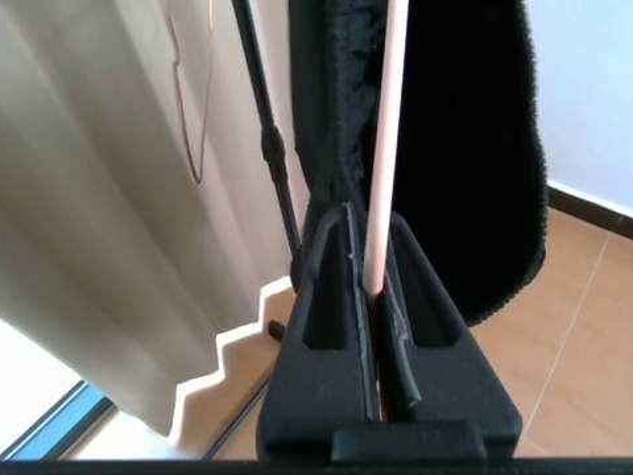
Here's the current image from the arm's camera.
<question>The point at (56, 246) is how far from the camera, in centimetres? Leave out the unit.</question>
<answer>71.6</answer>
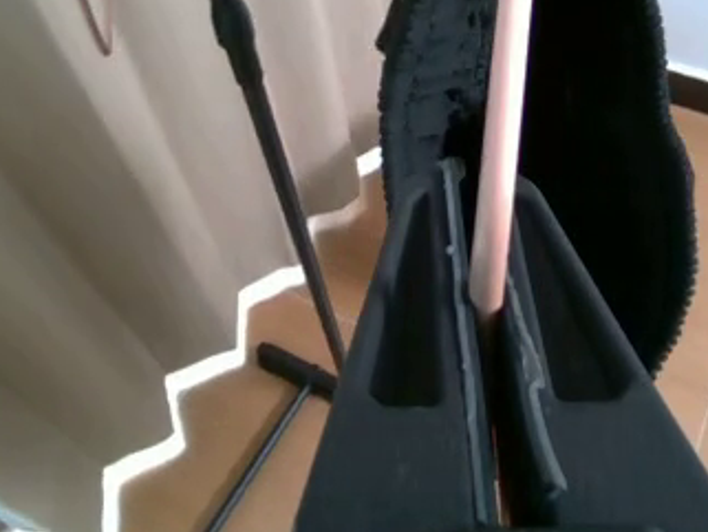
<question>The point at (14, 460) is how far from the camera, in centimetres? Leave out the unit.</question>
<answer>96.4</answer>
